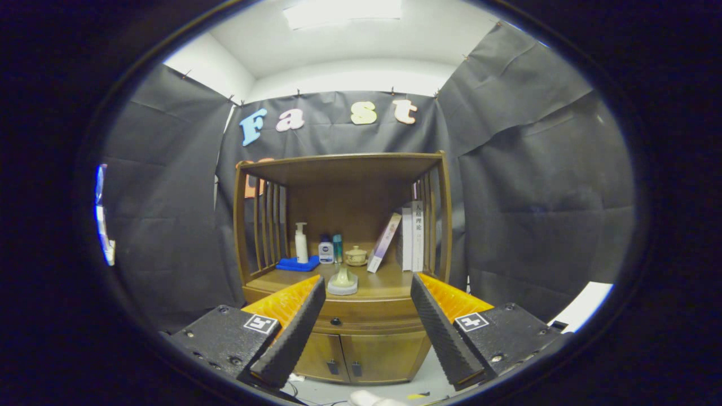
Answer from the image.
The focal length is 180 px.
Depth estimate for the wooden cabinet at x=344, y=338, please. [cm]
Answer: 33.3 cm
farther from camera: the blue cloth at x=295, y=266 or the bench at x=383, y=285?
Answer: the blue cloth
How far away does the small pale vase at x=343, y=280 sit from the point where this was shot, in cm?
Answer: 40.7 cm
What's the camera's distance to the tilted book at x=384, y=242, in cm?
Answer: 57.6 cm
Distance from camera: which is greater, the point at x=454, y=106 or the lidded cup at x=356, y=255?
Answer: the point at x=454, y=106
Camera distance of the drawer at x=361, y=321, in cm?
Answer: 36.0 cm
